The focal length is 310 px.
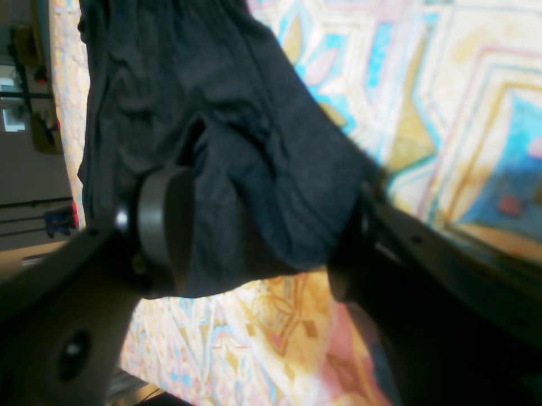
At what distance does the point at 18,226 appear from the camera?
2151 millimetres

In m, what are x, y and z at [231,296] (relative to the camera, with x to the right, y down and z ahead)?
(-0.027, 0.062, 0.203)

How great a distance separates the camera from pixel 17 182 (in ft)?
7.016

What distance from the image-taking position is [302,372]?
0.154 metres

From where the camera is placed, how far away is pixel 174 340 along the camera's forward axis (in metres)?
0.297

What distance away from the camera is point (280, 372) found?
167 millimetres

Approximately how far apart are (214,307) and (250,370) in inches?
1.98

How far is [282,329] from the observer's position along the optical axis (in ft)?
0.533

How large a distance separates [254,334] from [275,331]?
0.073 feet

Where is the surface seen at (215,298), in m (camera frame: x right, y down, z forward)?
(-0.041, 0.069, 0.222)

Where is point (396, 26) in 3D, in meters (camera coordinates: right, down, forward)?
(0.037, -0.053, 0.094)

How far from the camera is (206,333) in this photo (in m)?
0.238

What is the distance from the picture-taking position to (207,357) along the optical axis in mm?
243

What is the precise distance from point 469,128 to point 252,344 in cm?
16.1

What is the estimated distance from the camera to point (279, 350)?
0.545ft

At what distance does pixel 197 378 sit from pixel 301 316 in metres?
0.169
